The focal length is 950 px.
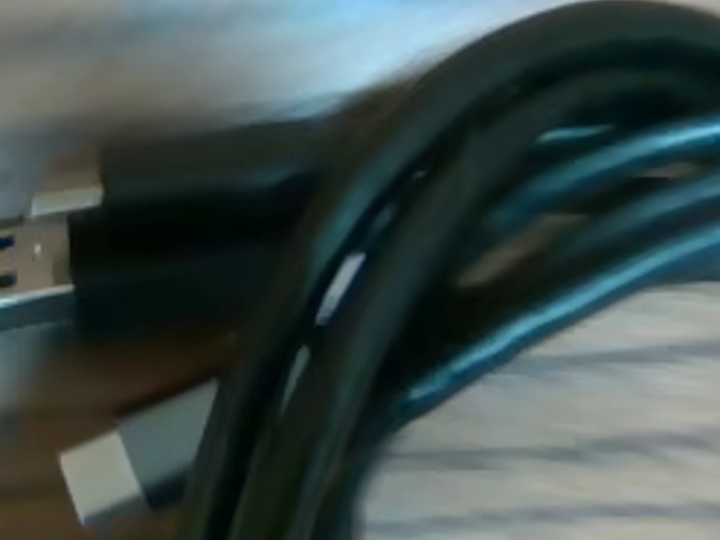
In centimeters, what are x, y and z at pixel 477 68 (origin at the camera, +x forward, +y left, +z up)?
(9.0, -1.0, 1.8)

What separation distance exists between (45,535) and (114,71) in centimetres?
5.2

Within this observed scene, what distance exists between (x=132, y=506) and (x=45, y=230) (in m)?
0.030

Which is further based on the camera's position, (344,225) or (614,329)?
(614,329)

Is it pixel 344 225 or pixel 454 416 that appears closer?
pixel 344 225

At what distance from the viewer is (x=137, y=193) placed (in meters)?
0.090

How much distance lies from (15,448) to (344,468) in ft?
0.121

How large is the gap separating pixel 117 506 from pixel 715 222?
6.4 centimetres

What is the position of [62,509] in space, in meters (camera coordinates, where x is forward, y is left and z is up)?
(0.101, 0.033, -0.027)

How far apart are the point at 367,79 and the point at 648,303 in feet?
0.134

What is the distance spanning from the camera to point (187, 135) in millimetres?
99

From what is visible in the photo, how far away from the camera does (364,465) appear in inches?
3.78

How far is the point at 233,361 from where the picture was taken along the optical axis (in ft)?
0.280

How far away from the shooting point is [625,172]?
9.4 cm

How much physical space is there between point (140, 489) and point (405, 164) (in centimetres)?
4.2

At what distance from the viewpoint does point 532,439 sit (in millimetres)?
112

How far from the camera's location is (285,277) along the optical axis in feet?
0.279

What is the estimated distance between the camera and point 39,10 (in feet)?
0.314

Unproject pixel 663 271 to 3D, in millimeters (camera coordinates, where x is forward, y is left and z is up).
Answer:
(93, -28, 0)

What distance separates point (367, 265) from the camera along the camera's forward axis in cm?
8.5
